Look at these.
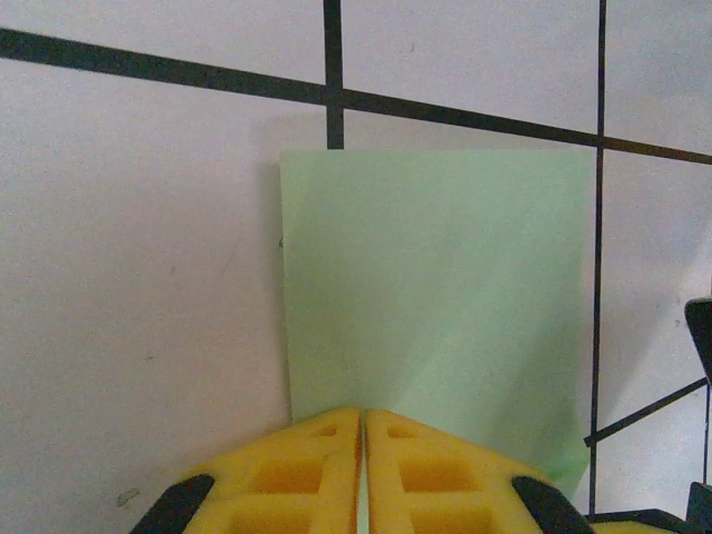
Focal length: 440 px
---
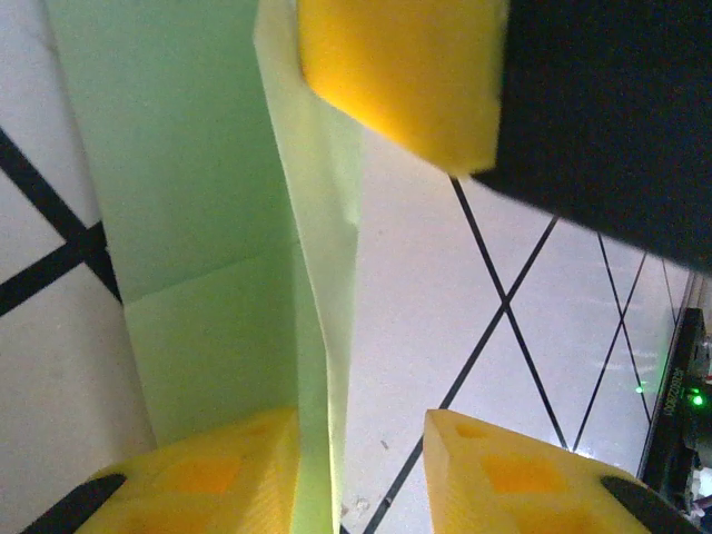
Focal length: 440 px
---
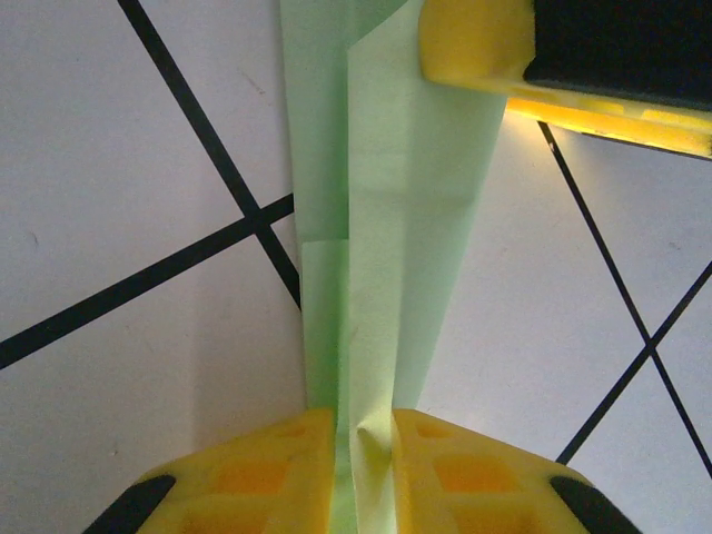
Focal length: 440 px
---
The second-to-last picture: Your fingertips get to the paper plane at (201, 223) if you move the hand 3.1 centimeters left, 4.2 centimeters up and 1.2 centimeters forward.
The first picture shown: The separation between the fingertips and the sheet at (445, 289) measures 3.8 centimeters.
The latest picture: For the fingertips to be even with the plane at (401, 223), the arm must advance 2.7 centimeters.
